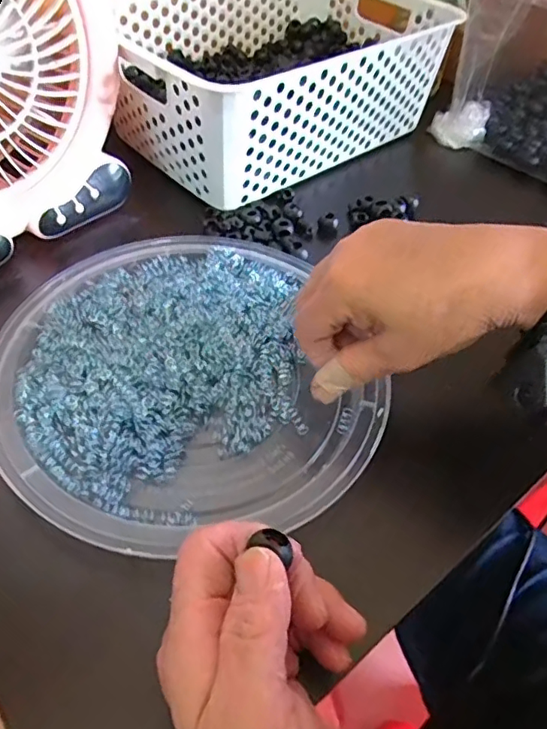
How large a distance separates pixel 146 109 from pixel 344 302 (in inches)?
11.07

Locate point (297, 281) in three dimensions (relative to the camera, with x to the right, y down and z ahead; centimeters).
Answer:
(1.7, -6.0, 39.3)

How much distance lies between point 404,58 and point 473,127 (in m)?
0.121

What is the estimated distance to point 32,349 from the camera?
0.338 metres

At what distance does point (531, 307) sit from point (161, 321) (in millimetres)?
217

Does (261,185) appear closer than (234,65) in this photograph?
Yes

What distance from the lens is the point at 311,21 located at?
23.50 inches

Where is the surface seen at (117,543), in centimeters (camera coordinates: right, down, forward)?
(-7.5, 8.6, 26.6)

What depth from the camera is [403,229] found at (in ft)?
0.948

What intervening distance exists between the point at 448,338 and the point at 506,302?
0.100 feet

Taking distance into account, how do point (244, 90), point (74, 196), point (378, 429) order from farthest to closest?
point (74, 196)
point (244, 90)
point (378, 429)

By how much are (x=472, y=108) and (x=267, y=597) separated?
553mm

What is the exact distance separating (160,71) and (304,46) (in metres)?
0.274

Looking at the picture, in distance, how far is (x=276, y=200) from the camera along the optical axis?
47.6 cm

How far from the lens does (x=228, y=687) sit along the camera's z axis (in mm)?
174

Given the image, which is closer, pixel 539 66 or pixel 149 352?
pixel 149 352

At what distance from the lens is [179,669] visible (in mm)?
185

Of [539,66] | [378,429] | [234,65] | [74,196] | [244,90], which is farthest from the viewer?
[539,66]

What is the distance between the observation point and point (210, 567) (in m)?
0.208

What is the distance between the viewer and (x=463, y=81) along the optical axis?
553mm

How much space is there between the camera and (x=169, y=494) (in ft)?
0.955

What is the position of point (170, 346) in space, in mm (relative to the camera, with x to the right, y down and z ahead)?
(-64, -11, 341)

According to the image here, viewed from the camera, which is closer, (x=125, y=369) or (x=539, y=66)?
(x=125, y=369)
